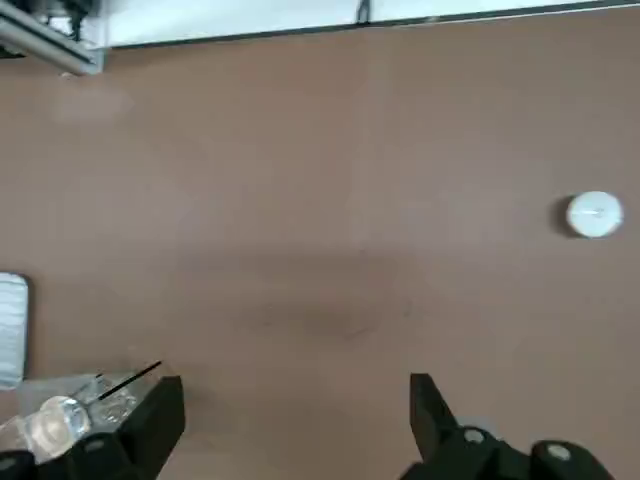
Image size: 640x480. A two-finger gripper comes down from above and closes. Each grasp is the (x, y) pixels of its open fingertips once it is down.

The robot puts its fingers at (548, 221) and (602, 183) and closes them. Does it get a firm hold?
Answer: Yes

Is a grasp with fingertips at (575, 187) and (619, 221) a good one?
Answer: Yes

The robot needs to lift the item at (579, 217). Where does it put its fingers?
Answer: [[582, 185], [589, 244]]

